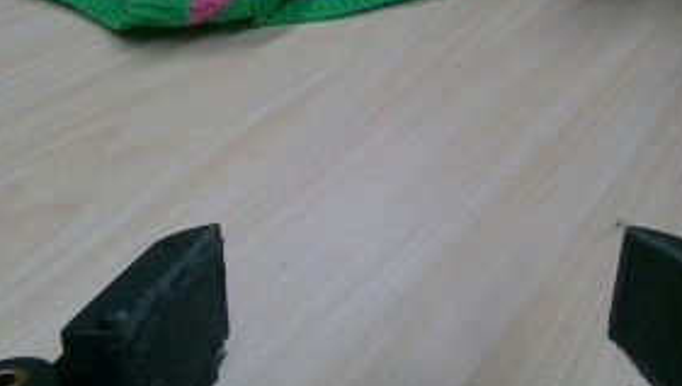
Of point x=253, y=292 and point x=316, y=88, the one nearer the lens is point x=253, y=292.
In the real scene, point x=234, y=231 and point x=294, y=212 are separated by 2.1 cm, point to point.
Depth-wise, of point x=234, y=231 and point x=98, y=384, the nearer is point x=98, y=384.
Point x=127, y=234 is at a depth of 17.3 cm.
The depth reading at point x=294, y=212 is 18.2 cm.
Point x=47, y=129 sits 20.1 cm from the camera.
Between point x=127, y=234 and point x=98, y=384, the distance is 11.3 cm.
